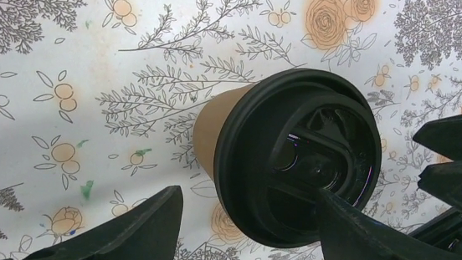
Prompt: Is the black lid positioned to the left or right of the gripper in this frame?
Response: right

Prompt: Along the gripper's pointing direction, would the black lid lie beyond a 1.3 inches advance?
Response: No.

